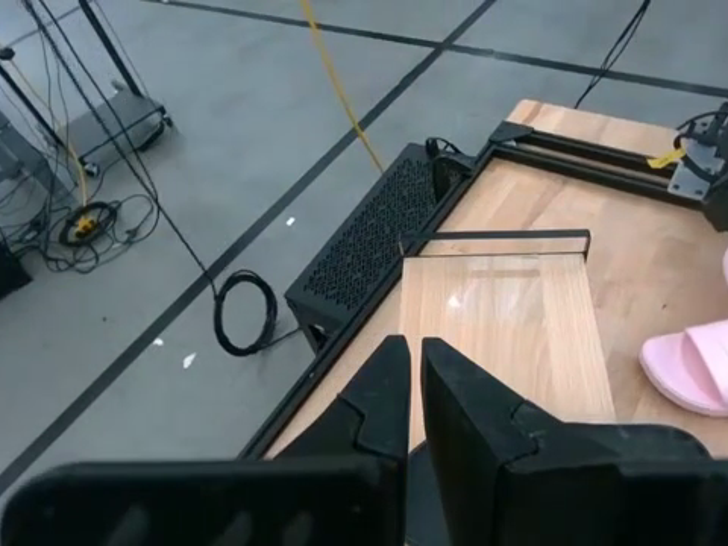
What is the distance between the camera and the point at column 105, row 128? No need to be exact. 2.6 m
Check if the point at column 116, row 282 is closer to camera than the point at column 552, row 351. nope
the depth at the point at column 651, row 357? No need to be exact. 0.6 m
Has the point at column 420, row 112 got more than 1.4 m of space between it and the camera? yep
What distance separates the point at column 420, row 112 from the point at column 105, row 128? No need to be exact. 1.7 m
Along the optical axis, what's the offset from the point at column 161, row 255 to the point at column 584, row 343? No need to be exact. -1.7 m
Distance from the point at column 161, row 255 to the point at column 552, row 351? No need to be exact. 2.0 m
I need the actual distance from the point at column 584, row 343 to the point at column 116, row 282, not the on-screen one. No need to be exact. 2.1 m
